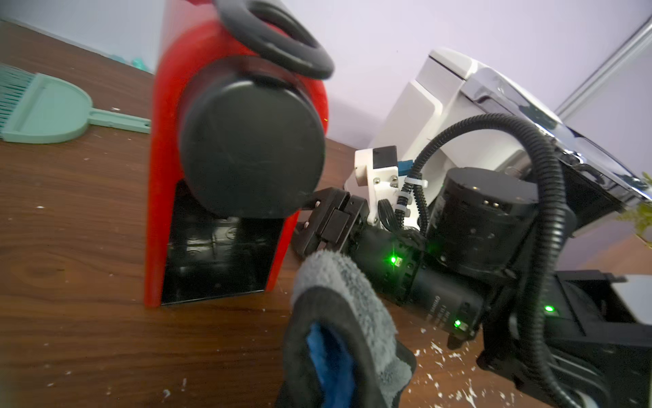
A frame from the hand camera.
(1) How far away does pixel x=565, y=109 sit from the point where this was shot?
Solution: The camera is 62.7cm from pixel x=565, y=109.
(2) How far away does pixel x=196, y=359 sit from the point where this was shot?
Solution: The camera is 17.3cm from pixel x=196, y=359.
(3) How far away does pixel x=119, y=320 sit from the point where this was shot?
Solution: The camera is 16.9cm from pixel x=119, y=320.
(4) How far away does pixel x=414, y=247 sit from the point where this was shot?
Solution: The camera is 17.7cm from pixel x=414, y=247.
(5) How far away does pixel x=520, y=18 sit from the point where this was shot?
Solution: The camera is 47.5cm from pixel x=520, y=18.
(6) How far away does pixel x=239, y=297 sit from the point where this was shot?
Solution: The camera is 21.6cm from pixel x=239, y=297.
